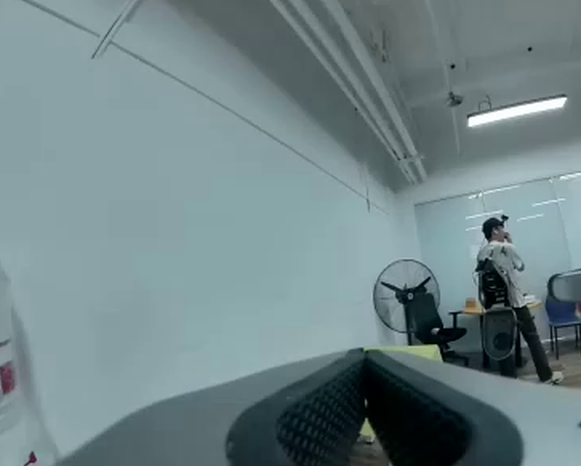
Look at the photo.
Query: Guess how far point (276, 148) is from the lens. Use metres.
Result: 1.589 metres
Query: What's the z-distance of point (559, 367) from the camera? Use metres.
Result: 1.424 metres
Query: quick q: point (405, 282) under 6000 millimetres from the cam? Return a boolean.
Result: True
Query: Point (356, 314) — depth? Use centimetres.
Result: 200.2 centimetres
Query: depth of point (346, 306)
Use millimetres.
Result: 1913 millimetres
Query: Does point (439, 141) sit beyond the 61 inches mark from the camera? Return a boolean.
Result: True
